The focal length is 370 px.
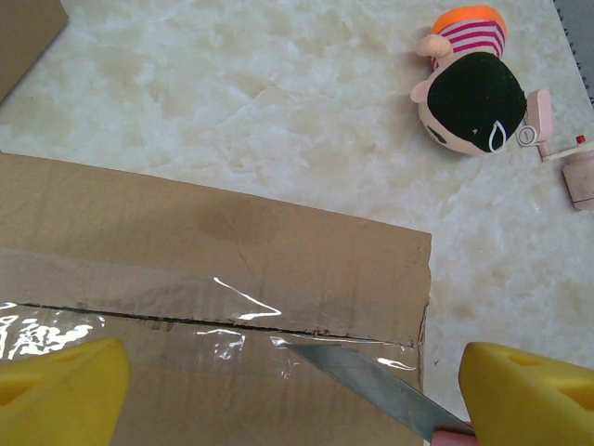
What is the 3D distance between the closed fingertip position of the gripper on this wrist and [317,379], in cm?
10.5

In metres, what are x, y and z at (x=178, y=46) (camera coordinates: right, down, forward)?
(-0.113, -0.180, 0.365)

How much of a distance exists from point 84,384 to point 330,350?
13.2 centimetres

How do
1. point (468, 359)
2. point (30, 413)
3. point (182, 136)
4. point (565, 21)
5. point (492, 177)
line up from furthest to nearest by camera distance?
point (565, 21)
point (492, 177)
point (182, 136)
point (468, 359)
point (30, 413)

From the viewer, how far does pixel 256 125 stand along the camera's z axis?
37.6 centimetres

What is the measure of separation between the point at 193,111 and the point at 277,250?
227mm

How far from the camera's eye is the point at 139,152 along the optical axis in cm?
33.9

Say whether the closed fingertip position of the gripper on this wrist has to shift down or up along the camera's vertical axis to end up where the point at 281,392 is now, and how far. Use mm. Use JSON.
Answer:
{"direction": "down", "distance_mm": 49}

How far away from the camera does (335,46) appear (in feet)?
1.374

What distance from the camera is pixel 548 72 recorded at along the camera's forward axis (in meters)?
0.517

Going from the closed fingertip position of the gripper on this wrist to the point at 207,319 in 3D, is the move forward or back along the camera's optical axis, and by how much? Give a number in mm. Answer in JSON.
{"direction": "forward", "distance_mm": 81}

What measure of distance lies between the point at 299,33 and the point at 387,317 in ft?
1.108

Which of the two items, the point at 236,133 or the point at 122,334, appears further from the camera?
the point at 236,133

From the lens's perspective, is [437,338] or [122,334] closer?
[122,334]

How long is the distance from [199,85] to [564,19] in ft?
2.014

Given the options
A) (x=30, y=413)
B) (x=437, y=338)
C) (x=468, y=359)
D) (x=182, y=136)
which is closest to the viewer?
(x=30, y=413)

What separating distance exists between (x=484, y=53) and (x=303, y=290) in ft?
1.127

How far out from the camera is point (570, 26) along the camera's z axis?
583mm

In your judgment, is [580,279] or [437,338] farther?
[580,279]

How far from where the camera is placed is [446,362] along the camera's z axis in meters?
0.398

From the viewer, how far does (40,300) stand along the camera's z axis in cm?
15.6

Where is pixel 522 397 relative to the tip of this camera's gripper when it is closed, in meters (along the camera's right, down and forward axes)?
(0.045, -0.001, -0.023)

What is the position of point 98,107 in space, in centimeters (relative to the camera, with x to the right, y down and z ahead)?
(-17.7, -11.0, 33.4)

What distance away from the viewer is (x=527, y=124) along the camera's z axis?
466 mm

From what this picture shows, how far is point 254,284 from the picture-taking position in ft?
0.609

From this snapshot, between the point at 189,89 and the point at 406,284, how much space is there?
0.925 feet

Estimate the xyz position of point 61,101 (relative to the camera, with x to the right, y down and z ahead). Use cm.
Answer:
(-20.7, -11.2, 32.6)
